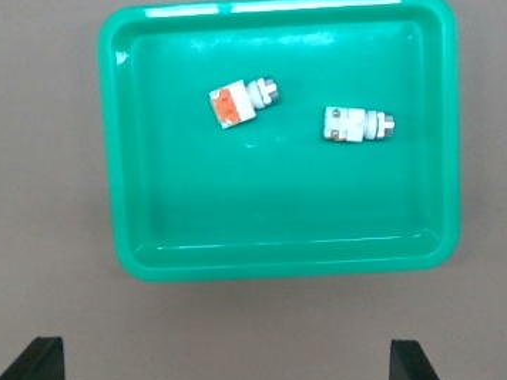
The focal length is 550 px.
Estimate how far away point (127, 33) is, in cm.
51.4
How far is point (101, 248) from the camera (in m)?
0.56
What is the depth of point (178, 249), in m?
0.56
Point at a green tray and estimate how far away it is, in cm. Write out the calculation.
Pixel: (251, 199)
Endpoints: (107, 146), (457, 127)
Span in pixels = √((457 - 107)² + (146 - 127)²) = 351 px
Real span ≈ 32.6 cm
Depth = focal length × real span / span in pixels = 550 × 32.6 / 351 = 51.1 cm
